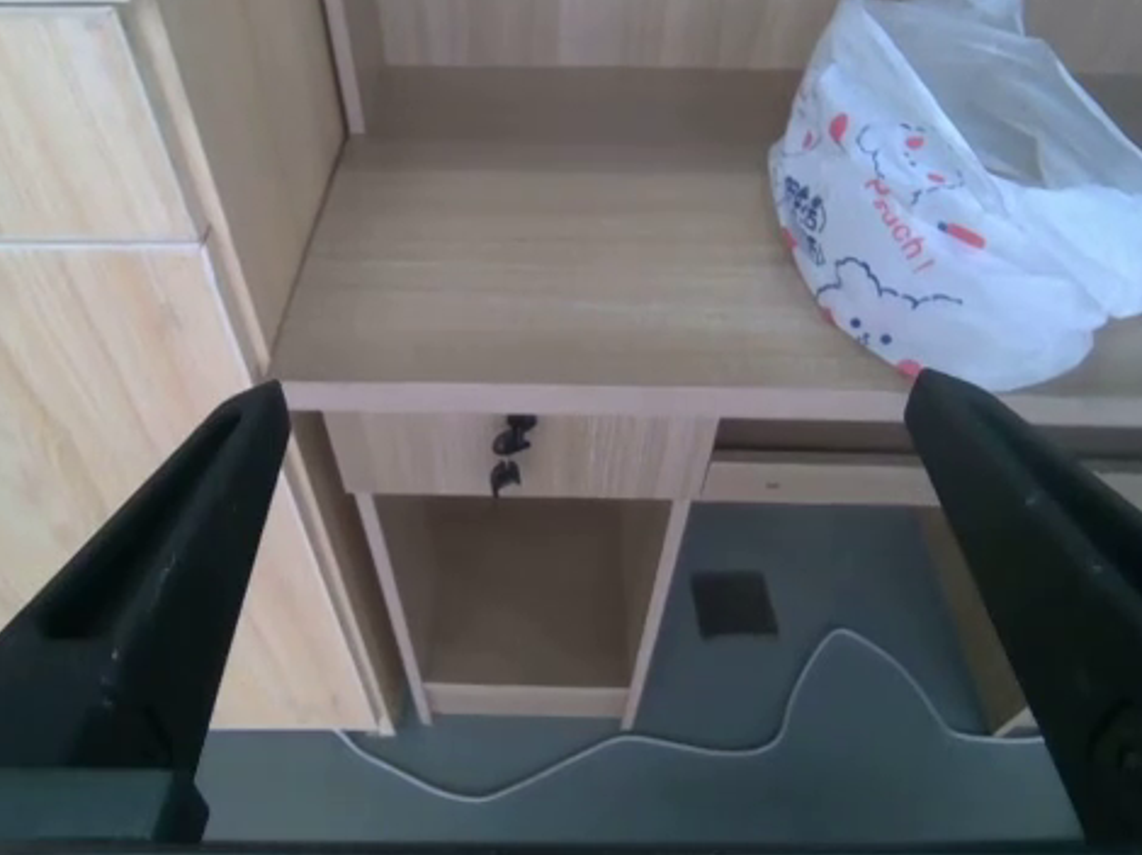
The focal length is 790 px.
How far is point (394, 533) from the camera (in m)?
0.708
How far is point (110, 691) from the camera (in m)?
0.075
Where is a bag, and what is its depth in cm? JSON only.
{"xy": [958, 205], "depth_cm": 44.6}
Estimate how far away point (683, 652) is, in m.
1.017
